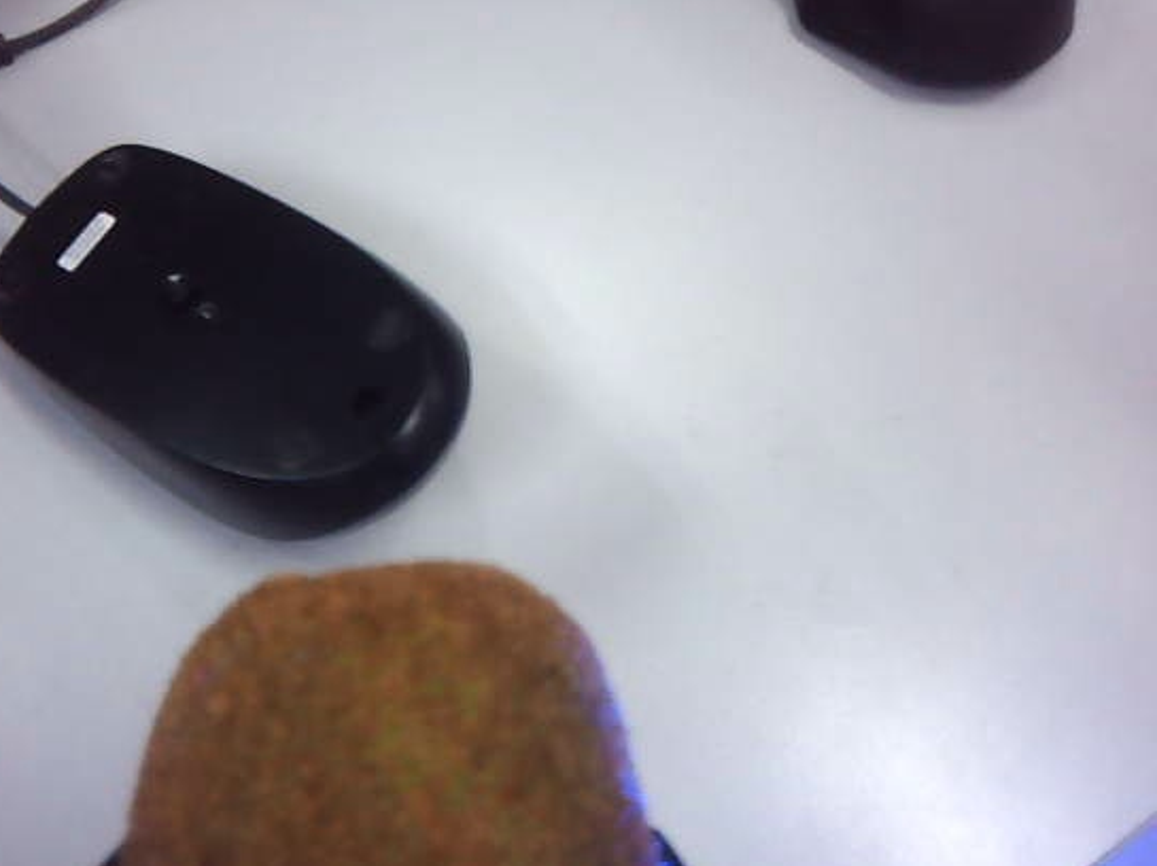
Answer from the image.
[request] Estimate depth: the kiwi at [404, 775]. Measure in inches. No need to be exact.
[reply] 3 in
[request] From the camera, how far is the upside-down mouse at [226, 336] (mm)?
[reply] 171 mm
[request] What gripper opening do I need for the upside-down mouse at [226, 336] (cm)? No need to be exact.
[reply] 5 cm
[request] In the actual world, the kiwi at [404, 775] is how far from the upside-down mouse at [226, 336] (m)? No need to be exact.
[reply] 0.12 m
